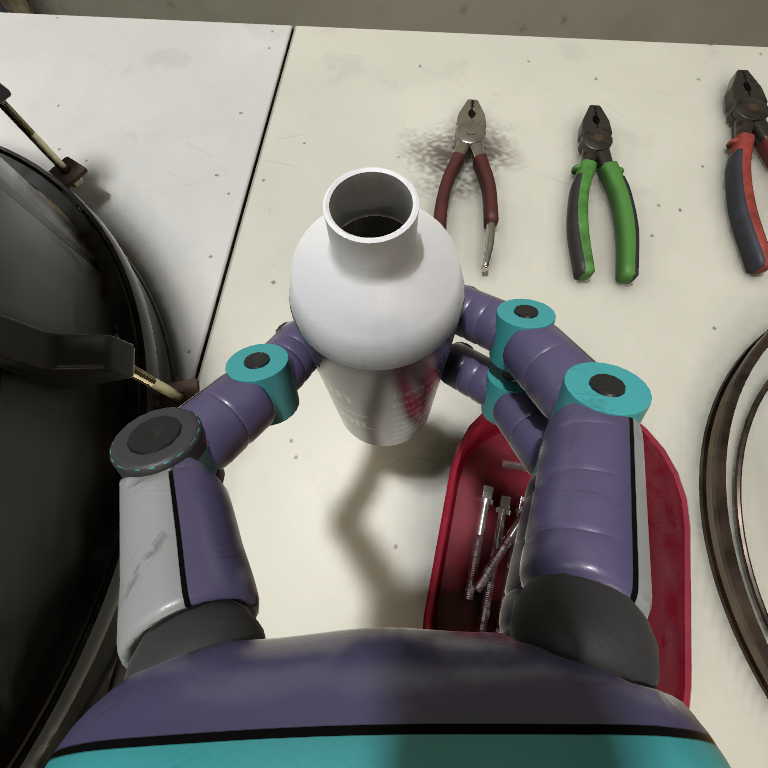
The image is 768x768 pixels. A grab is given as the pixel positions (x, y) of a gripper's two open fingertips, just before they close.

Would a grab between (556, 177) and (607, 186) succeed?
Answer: No

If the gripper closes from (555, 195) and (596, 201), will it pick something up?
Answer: Yes

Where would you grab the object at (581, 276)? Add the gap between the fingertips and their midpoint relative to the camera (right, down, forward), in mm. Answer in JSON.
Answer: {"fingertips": [[550, 218], [598, 224]], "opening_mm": 35, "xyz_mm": [144, -123, 299]}

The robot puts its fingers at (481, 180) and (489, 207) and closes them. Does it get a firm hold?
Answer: No

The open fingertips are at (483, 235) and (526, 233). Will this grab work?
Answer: No

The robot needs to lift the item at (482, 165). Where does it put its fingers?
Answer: [[462, 185], [503, 183]]

